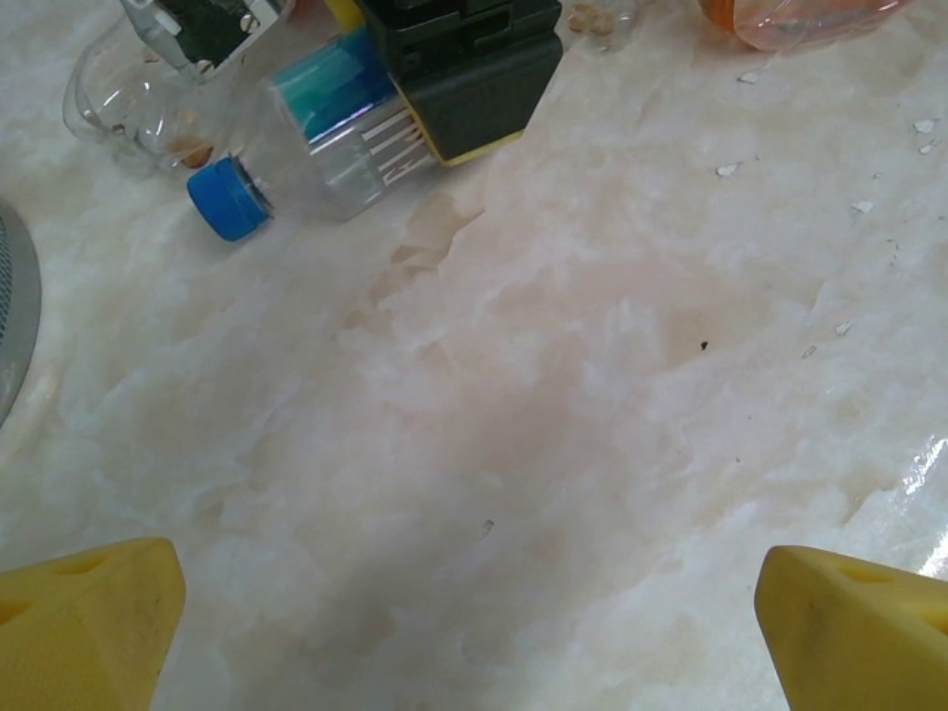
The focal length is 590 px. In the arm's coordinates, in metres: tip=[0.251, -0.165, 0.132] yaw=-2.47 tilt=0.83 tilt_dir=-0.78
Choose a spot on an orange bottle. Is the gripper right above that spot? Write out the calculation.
Orange bottle: at (772, 25)
Spot straight below the gripper: (510, 579)
Error right in the image: about 0.116 m
Error up in the image: about 0.220 m
Image right, in the arm's axes = (cos(yaw), sin(yaw)) = (cos(-2.47), sin(-2.47)) = (-0.783, -0.622)
Image up, in the arm's axes = (-sin(yaw), cos(yaw)) = (0.622, -0.783)
Move = error right * image right + error up * image up = 0.116 * (-0.783, -0.622) + 0.220 * (0.622, -0.783) = (0.046, -0.244) m
Goal = tip + move = (0.251, -0.165) + (0.046, -0.244) = (0.297, -0.409) m
Distance to move = sqrt(0.046^2 + (-0.244)^2) = 0.248 m
Lined up (within 0.02 m)? 0.248 >= 0.02, so no
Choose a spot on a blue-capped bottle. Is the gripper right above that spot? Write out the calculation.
Blue-capped bottle: at (328, 137)
Spot straight below the gripper: (510, 579)
Error right in the image: about -0.070 m
Error up in the image: about 0.168 m
Image right, in the arm's axes = (cos(yaw), sin(yaw)) = (cos(-2.47), sin(-2.47)) = (-0.783, -0.622)
Image up, in the arm's axes = (-sin(yaw), cos(yaw)) = (0.622, -0.783)
Move = error right * image right + error up * image up = -0.070 * (-0.783, -0.622) + 0.168 * (0.622, -0.783) = (0.159, -0.088) m
Goal = tip + move = (0.251, -0.165) + (0.159, -0.088) = (0.410, -0.253) m
Distance to move = sqrt(0.159^2 + (-0.088)^2) = 0.182 m
Lined up (within 0.02 m)? 0.182 >= 0.02, so no
